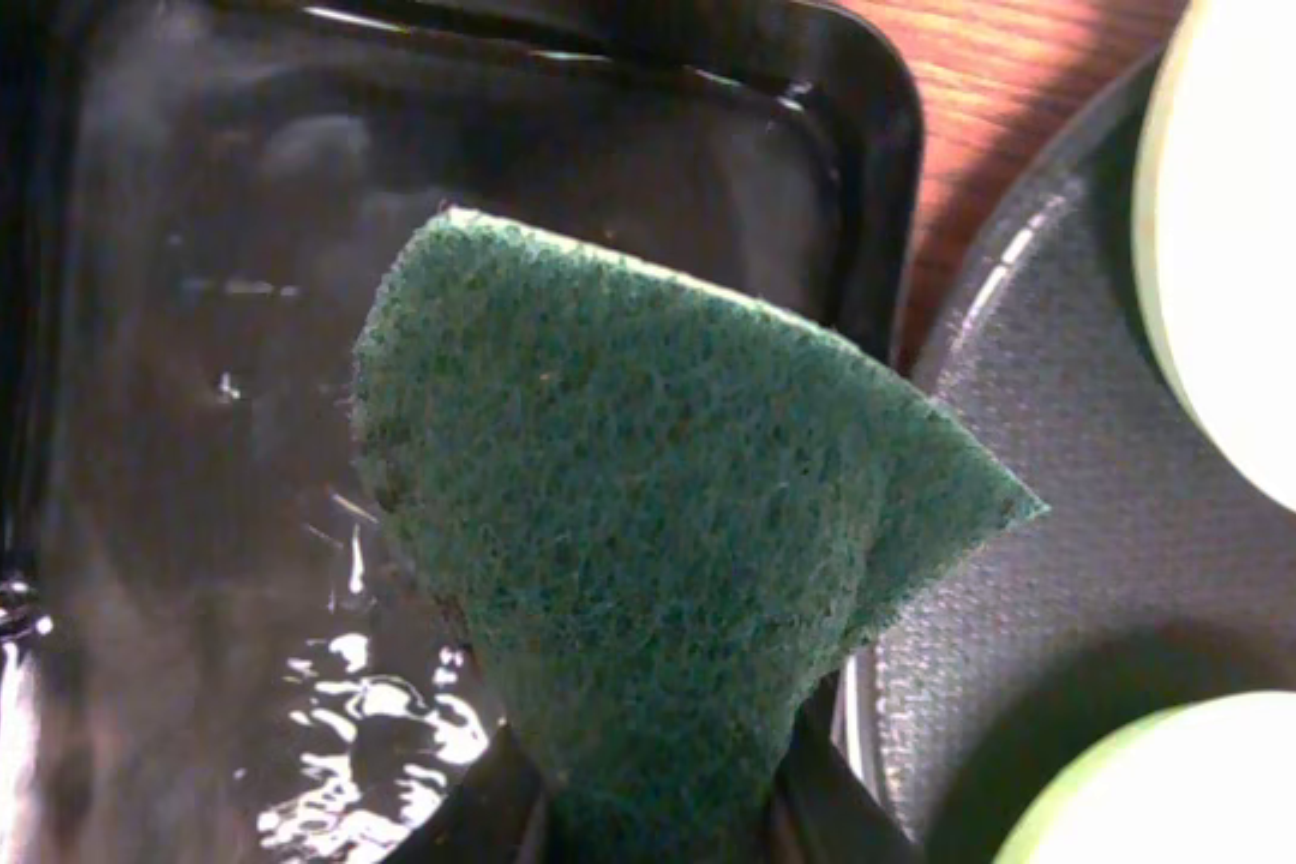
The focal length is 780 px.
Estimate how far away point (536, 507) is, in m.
0.073
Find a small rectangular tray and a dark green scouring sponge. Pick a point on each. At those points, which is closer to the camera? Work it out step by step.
Small rectangular tray: at (171, 164), depth ≈ 17.2 cm
Dark green scouring sponge: at (680, 493), depth ≈ 7.2 cm
Depths: 7.2 < 17.2
Closer to the camera: dark green scouring sponge
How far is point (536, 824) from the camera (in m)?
0.068
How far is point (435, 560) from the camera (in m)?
0.075
